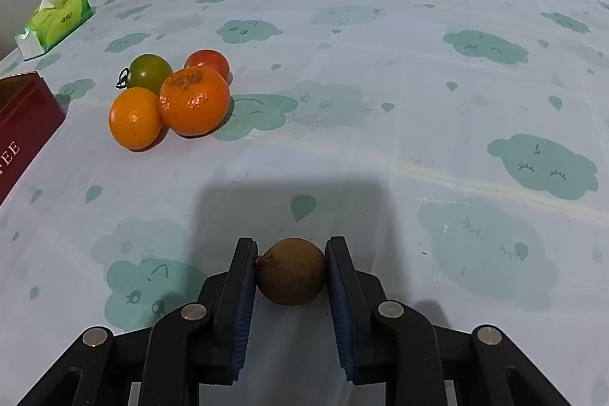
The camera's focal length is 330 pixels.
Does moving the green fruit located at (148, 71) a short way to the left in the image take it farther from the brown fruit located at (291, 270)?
yes
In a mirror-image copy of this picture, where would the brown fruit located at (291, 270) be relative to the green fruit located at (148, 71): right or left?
left
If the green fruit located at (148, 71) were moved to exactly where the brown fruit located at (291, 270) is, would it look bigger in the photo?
yes
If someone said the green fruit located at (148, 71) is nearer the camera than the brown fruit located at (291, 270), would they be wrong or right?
wrong
